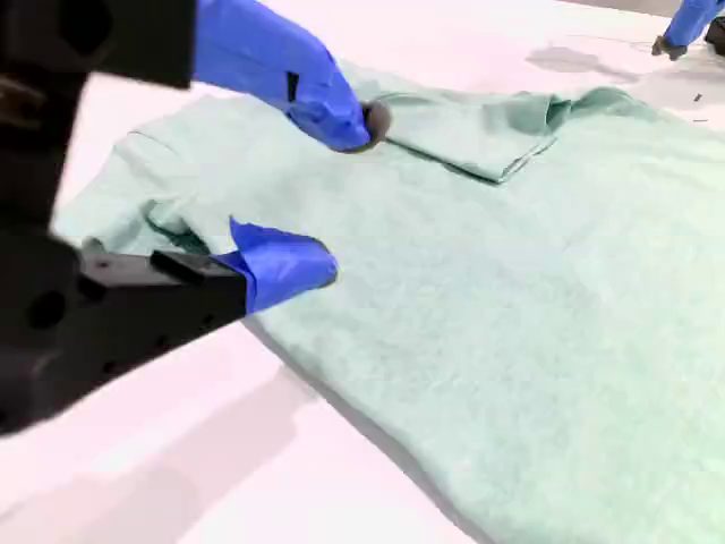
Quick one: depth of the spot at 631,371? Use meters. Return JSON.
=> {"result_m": 0.18}
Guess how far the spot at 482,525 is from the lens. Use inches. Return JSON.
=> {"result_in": 6}
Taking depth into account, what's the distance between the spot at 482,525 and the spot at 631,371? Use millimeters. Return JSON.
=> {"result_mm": 83}
